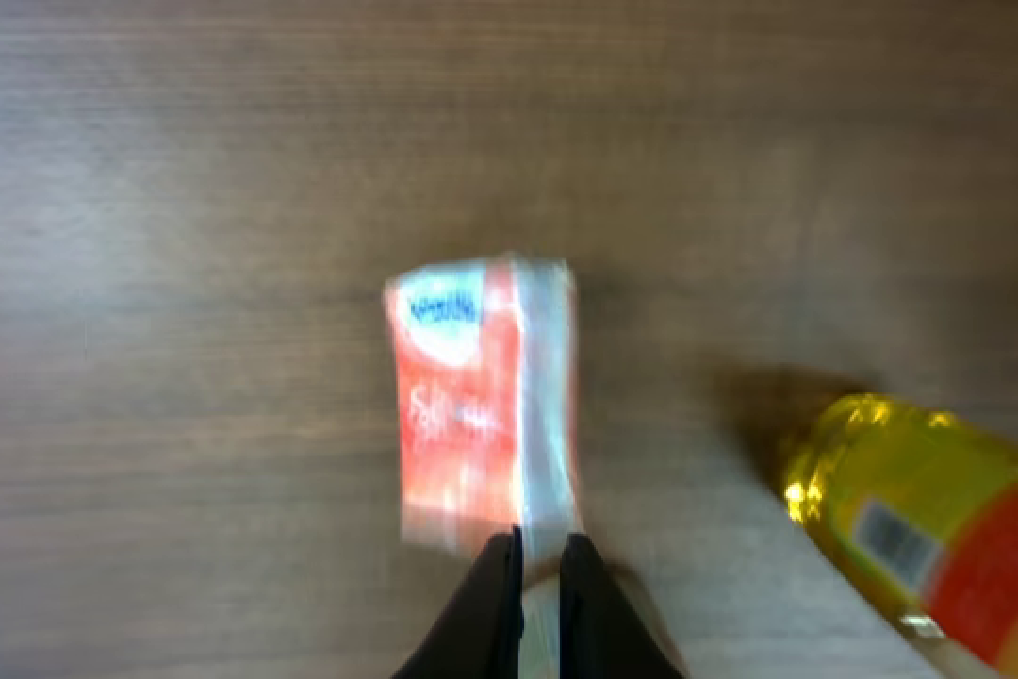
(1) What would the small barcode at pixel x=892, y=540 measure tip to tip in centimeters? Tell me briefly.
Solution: close to 2.7 cm
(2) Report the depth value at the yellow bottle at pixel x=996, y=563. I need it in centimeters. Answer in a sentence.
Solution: It's roughly 14.7 cm from the lens.
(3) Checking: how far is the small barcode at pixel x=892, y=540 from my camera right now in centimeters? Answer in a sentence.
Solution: I'd say 17.7 cm.
